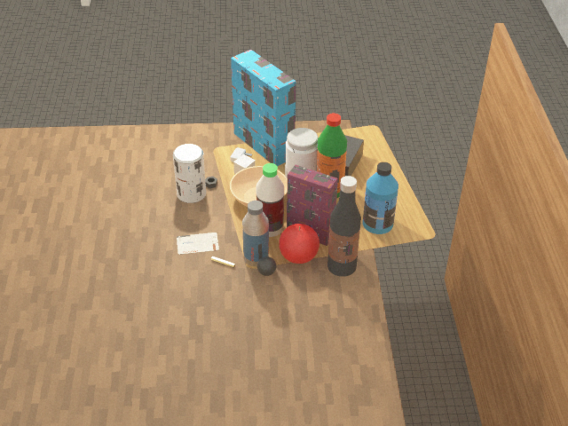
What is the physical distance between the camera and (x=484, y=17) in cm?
371.6

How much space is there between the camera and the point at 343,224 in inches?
64.74

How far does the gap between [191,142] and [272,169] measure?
399mm

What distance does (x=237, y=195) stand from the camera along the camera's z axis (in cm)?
189.4

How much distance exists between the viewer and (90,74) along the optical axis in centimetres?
336.7

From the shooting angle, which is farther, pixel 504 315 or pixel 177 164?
pixel 504 315

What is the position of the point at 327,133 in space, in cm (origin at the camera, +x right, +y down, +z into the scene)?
(9.2, -16.9, 181.1)

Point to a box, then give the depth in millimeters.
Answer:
[311,200], 1739 millimeters

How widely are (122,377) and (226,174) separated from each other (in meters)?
0.597

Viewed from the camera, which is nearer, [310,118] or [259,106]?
[259,106]

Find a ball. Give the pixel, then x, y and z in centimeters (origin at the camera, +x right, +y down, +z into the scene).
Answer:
(266, 266), at (-3.5, 10.8, 171.2)

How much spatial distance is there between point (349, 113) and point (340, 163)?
137.1cm

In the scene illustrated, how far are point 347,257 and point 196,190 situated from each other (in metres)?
0.388

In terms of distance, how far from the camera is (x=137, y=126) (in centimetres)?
210.6

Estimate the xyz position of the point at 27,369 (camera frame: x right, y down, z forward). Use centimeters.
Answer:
(-47.1, 28.7, 156.2)

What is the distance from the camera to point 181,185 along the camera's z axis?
1866 millimetres

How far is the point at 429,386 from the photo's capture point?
2283 mm

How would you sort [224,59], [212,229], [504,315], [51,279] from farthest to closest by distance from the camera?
[224,59] > [504,315] > [212,229] > [51,279]

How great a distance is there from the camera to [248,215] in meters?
1.685
